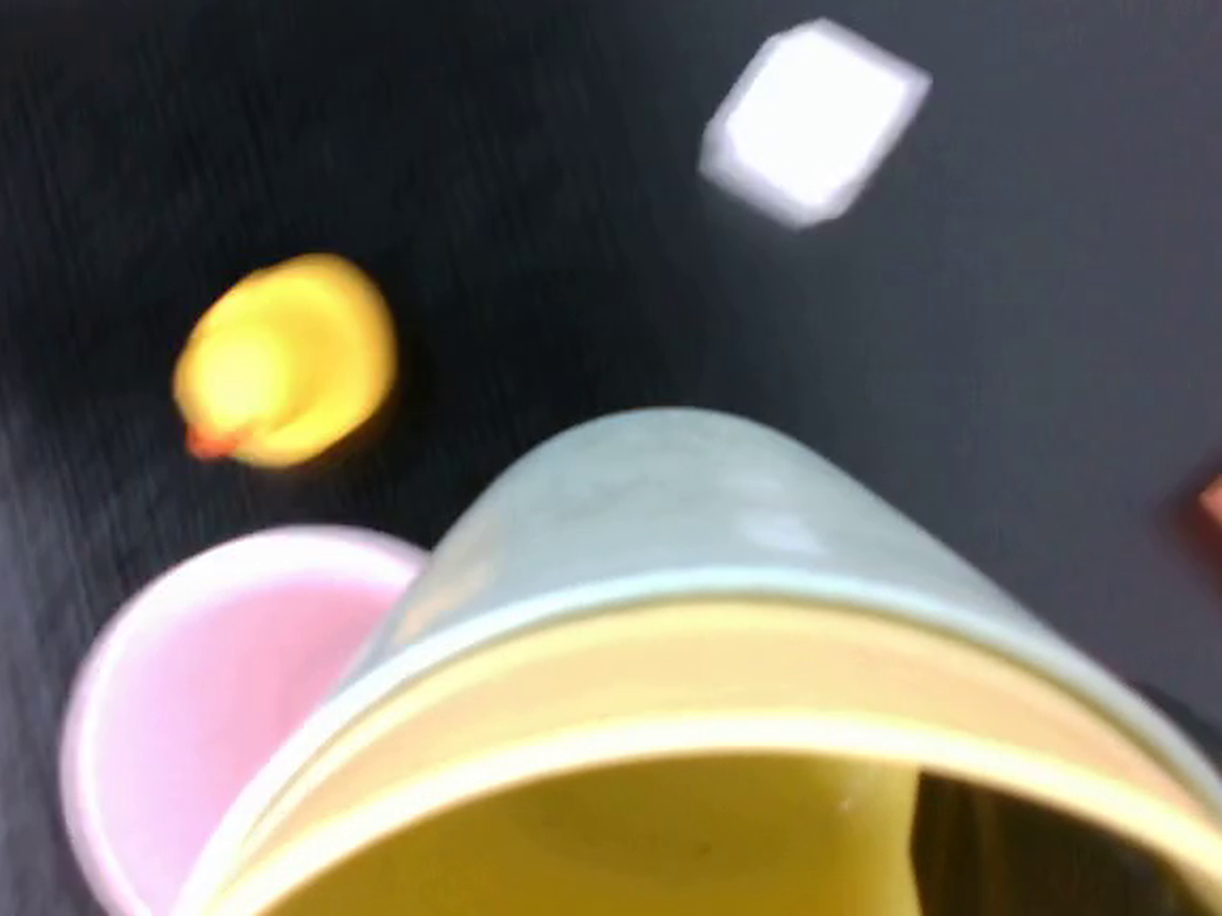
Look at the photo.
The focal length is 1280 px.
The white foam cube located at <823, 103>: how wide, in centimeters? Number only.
4.8
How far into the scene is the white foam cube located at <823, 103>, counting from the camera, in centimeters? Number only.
38.4
